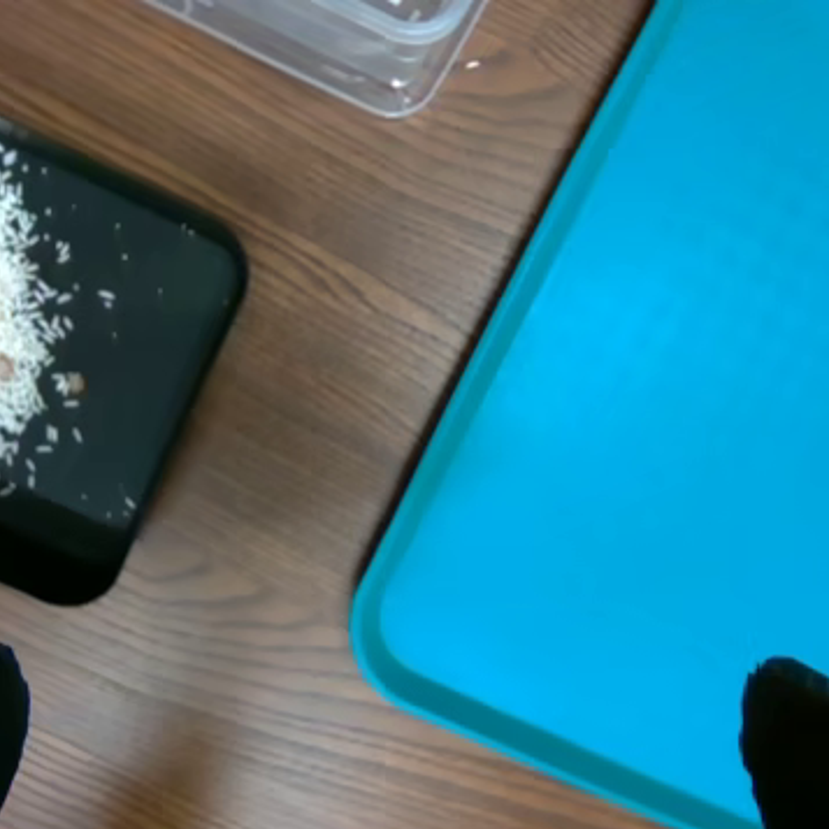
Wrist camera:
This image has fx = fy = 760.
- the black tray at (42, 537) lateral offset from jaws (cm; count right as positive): -17.1
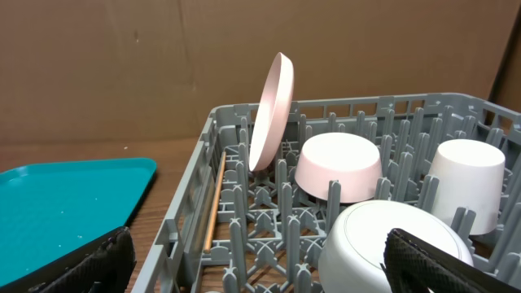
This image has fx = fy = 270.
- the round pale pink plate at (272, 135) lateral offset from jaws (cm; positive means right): 1.6
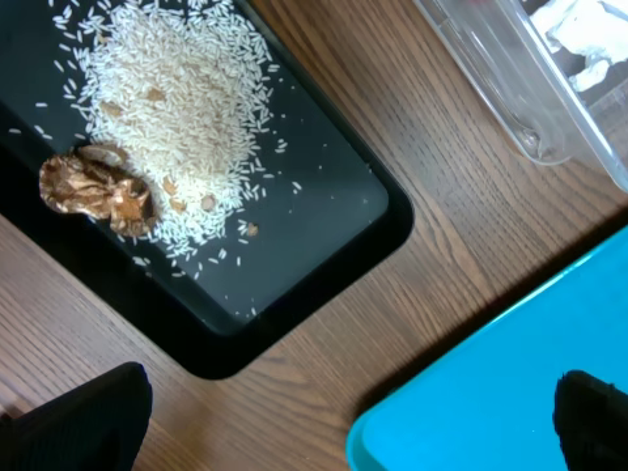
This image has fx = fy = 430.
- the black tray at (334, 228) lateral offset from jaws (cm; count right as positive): -1.5
